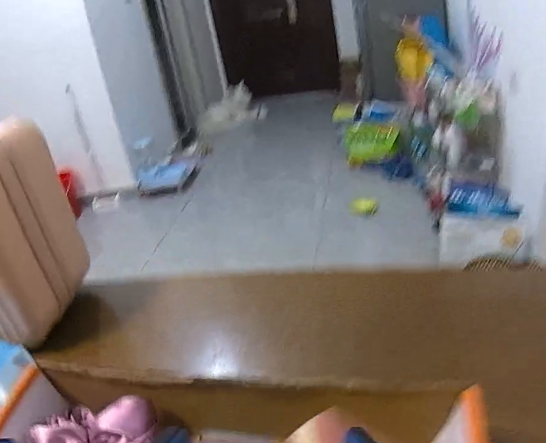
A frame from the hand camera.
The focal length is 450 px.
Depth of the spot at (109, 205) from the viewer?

Approximately 2.8 m.

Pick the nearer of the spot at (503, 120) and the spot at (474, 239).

The spot at (474, 239).

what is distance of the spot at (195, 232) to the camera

Approximately 2.3 m.

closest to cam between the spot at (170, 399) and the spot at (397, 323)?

The spot at (170, 399).

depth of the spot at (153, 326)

Approximately 0.4 m.

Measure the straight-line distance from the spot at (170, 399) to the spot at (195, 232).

Approximately 2.0 m.

